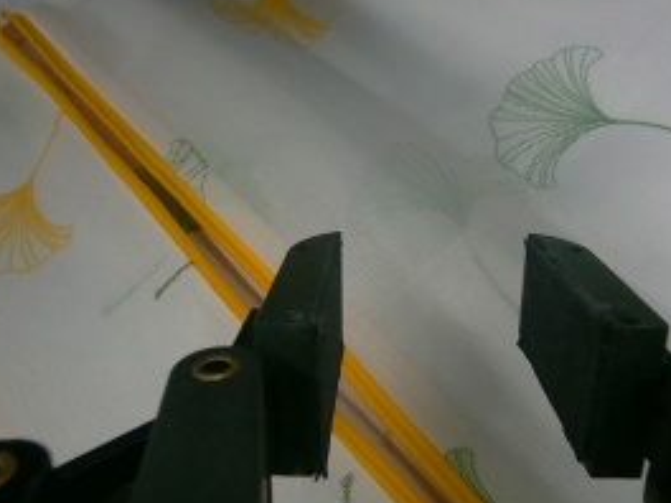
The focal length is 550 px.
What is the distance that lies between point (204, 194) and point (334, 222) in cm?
4.4

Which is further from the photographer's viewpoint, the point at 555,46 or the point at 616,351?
the point at 555,46

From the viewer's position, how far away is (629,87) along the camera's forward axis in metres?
0.161

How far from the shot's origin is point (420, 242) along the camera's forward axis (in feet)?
0.501

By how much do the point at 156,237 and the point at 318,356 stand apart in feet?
0.378

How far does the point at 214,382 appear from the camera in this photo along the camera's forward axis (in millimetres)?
68

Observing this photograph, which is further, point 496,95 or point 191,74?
point 191,74

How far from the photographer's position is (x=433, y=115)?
0.172m

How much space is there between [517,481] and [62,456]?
11.3 centimetres

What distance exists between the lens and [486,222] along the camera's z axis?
5.94 inches

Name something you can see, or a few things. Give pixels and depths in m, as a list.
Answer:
- orange zip strip (179, 209): 0.176 m
- bag (639, 194): 0.145 m

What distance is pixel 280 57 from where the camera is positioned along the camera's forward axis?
0.653 ft

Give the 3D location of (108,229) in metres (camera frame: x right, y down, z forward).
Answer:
(-0.071, -0.007, 0.180)

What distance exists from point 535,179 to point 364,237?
5.2 centimetres

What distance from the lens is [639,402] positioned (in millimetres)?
69

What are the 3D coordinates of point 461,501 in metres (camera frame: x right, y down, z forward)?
(0.028, 0.055, 0.121)

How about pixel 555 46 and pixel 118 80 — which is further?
pixel 118 80

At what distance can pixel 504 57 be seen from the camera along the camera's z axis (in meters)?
0.178
